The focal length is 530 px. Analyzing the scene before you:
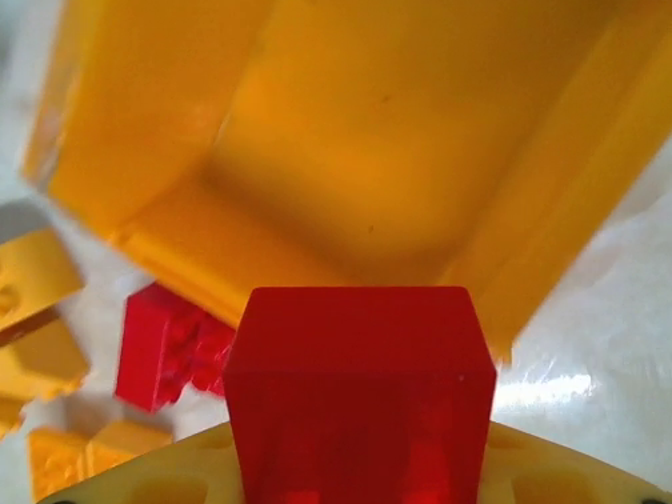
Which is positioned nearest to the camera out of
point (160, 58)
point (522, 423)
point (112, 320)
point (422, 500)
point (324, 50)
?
point (422, 500)

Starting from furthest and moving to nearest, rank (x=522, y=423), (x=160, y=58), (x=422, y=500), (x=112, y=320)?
(x=112, y=320) > (x=522, y=423) > (x=160, y=58) > (x=422, y=500)

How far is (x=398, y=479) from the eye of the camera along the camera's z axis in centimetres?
6.4

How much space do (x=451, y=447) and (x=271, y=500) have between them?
0.076 feet

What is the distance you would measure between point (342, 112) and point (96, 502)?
144 millimetres

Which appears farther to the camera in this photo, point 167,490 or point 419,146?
point 419,146

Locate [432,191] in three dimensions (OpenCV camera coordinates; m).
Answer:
(0.033, -0.021, 0.180)

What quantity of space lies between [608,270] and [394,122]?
0.09 metres

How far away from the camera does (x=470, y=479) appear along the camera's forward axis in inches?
2.47

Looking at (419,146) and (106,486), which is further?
(419,146)

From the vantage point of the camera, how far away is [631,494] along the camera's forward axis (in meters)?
0.06

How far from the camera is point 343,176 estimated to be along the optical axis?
0.19 m

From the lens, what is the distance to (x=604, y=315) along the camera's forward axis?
0.18 metres

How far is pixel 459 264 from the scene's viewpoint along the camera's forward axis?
0.18 m

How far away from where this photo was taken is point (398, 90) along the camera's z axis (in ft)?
0.57

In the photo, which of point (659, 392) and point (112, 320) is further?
point (112, 320)

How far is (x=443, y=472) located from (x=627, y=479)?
0.03 metres

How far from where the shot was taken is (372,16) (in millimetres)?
169

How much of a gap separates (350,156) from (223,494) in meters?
0.14

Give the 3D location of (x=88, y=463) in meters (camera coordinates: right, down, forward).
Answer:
(-0.114, 0.097, 0.243)

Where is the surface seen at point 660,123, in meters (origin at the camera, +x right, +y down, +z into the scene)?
(0.058, -0.023, 0.091)

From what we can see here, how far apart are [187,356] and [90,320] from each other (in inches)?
2.70

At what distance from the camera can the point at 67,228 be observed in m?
0.24
